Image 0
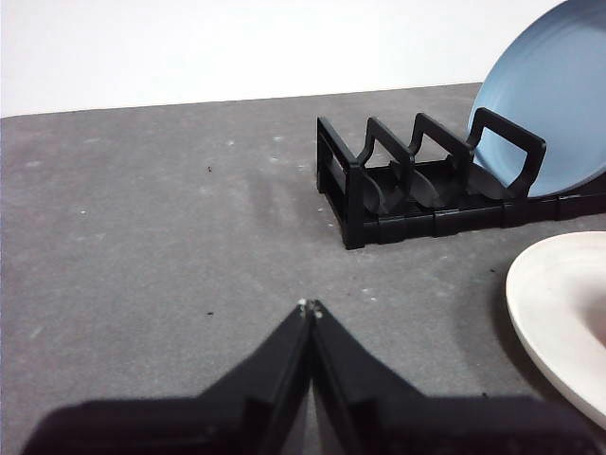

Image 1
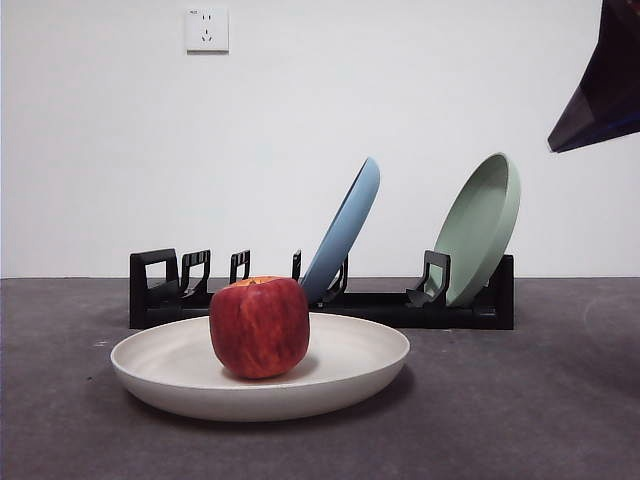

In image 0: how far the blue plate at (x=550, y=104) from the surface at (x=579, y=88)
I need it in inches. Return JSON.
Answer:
{"estimate_in": 1.1}
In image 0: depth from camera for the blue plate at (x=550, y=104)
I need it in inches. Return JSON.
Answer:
{"estimate_in": 16.9}
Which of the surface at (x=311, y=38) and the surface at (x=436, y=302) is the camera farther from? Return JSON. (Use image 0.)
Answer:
{"estimate": "surface at (x=311, y=38)"}
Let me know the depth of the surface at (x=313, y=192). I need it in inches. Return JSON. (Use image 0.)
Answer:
{"estimate_in": 17.9}
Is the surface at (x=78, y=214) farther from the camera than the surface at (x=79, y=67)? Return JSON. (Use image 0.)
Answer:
{"estimate": false}
